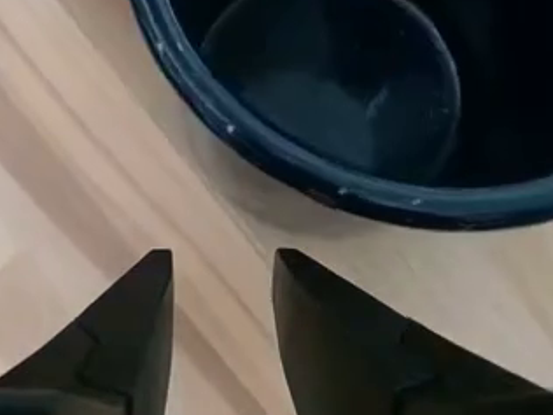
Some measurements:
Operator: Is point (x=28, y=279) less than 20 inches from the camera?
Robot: Yes.
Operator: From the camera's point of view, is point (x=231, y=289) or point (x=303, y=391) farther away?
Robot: Point (x=231, y=289).
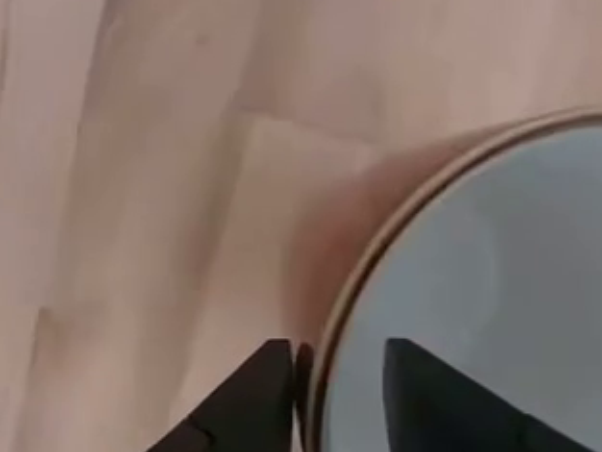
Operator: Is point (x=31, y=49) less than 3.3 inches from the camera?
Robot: No.
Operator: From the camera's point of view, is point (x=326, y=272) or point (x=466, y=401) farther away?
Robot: Point (x=326, y=272).
